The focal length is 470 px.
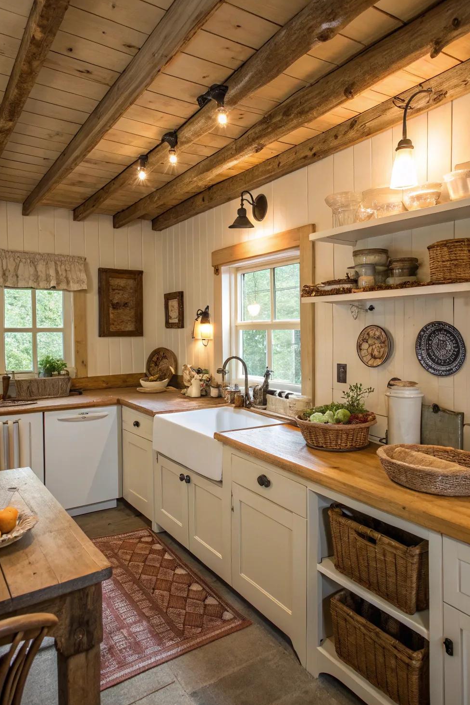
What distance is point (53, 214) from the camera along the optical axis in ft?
13.4

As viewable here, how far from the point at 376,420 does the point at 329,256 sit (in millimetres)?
950

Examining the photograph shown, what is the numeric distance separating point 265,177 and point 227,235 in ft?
2.04

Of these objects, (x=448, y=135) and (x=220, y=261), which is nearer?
(x=448, y=135)

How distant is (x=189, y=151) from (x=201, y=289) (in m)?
1.29

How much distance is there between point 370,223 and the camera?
1.99 m

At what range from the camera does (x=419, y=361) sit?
214cm

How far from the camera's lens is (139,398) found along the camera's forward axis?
147 inches

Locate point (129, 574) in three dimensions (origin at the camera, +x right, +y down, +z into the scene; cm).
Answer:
(-61, 127, 271)

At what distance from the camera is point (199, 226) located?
12.8ft

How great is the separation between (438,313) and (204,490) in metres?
1.53

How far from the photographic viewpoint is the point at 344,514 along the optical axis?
191cm

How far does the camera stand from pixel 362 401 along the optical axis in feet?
8.01

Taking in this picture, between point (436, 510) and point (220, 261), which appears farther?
point (220, 261)

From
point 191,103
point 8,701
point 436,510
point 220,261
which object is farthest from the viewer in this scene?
point 220,261

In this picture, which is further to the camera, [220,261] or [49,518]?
[220,261]

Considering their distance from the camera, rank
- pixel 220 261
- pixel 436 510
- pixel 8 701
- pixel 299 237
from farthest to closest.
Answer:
pixel 220 261
pixel 299 237
pixel 436 510
pixel 8 701

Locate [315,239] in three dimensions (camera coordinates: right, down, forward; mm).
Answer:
(374, -527, 2219)

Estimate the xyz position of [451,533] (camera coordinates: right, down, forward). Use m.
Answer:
(0.62, 0.52, 1.36)

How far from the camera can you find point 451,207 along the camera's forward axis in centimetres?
170

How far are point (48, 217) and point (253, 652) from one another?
360 centimetres

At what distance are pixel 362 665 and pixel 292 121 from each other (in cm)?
228

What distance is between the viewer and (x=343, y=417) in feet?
7.11
